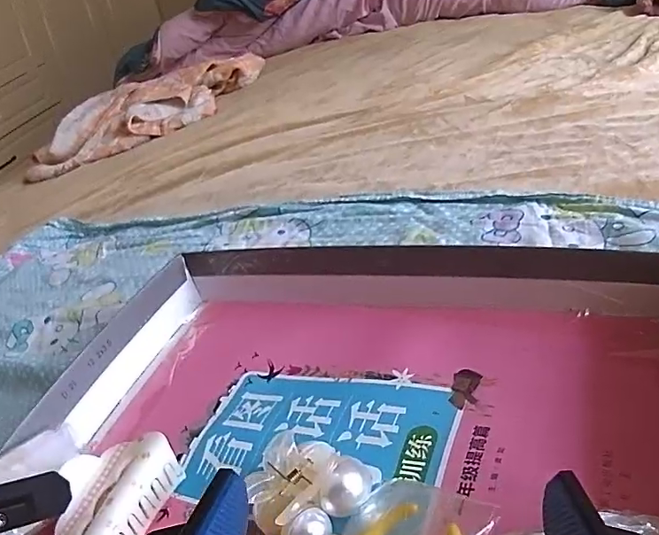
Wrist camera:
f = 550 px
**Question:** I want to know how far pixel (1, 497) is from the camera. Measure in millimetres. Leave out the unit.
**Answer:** 167

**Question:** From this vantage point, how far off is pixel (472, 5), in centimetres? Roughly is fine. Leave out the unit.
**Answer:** 123

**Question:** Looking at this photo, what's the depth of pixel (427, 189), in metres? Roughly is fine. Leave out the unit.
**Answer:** 0.43

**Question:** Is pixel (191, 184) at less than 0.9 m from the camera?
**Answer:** yes

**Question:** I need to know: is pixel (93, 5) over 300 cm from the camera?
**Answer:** no

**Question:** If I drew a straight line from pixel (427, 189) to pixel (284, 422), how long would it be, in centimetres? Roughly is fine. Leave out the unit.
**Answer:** 25

